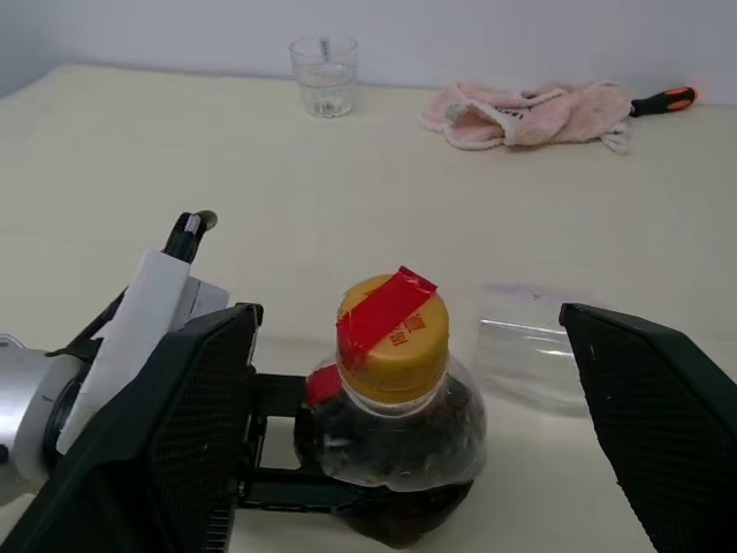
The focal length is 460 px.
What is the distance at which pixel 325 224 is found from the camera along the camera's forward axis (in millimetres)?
440

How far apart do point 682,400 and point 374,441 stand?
0.092m

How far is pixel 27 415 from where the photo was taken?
0.146 meters

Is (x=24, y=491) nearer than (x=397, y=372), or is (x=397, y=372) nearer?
(x=397, y=372)

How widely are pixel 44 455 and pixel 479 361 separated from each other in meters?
0.254

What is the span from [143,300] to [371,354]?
0.078m

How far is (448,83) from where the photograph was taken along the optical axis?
0.658 meters

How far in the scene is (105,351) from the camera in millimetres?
144

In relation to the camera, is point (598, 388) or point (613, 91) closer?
point (598, 388)

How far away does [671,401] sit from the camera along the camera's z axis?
2.68 inches

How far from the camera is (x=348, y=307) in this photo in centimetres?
12.7

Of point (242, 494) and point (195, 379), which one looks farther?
point (242, 494)

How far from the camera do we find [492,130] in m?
0.543

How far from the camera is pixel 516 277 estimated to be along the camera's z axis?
0.384m

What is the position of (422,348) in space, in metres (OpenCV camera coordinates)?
(0.016, 0.018, 0.117)

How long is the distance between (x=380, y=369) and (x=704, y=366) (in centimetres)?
6.8

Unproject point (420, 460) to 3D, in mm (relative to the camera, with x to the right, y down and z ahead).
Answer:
(19, 58, 143)
